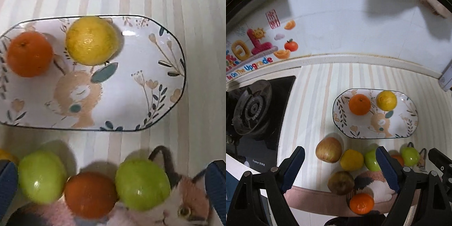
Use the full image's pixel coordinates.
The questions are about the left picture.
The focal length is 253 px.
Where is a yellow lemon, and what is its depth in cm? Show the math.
Position in the image: (92, 41)
Opposite edges: (71, 58), (110, 23)
Apparent span = sqrt((110 - 71)^2 + (58 - 23)^2) = 52 px
Physical span: about 6.0 cm
Depth = focal length * physical span / apparent span = 253 * 6.0 / 52 = 29.2 cm
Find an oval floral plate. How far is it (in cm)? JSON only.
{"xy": [153, 69], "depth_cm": 31.7}
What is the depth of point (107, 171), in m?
0.288
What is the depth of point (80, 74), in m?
0.328
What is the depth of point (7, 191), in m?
0.097
